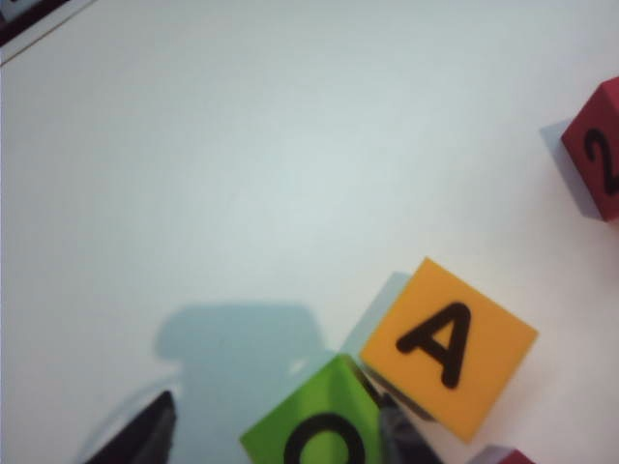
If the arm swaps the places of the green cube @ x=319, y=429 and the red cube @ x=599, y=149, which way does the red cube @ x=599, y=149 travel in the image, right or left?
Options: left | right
left
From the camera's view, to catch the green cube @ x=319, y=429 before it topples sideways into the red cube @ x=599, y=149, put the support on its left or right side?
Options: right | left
right
